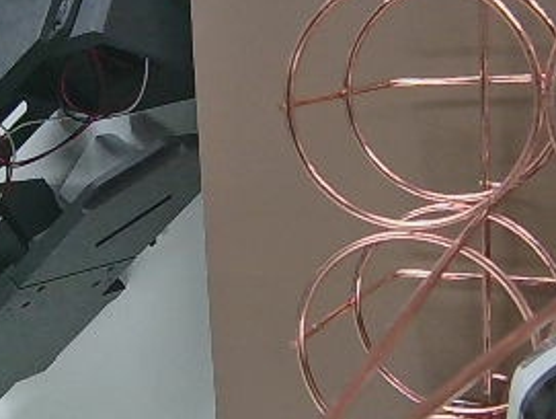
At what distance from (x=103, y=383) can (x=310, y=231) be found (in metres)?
0.25

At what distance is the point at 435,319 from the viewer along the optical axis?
45.0 cm

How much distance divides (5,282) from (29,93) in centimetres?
14.0

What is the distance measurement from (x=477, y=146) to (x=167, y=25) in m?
0.18

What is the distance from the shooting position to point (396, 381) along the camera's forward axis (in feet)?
1.48

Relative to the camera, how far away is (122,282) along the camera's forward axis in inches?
24.83

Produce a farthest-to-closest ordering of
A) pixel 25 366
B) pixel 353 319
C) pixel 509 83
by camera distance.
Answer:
pixel 25 366 > pixel 353 319 > pixel 509 83

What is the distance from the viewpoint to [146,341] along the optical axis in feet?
2.08

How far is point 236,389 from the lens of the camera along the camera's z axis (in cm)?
49.4

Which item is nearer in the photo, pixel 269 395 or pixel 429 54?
pixel 429 54

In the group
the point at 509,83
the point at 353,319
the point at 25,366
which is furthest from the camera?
the point at 25,366

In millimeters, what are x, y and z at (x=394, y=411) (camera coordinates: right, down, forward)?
(55, 97, 462)

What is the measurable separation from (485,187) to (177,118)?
9.25 inches

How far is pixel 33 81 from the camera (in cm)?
56.0

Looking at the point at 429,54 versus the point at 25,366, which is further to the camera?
the point at 25,366

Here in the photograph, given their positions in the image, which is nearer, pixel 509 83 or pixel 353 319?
pixel 509 83

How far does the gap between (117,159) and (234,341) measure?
16.4cm

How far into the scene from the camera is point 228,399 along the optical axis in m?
0.50

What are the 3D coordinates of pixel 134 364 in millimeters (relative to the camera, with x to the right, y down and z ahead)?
(-97, 105, 640)

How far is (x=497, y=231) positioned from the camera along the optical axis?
17.05 inches

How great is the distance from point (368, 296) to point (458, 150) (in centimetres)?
8.1

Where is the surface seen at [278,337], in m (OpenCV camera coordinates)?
(0.000, 0.065, 0.482)

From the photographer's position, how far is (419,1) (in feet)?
1.44
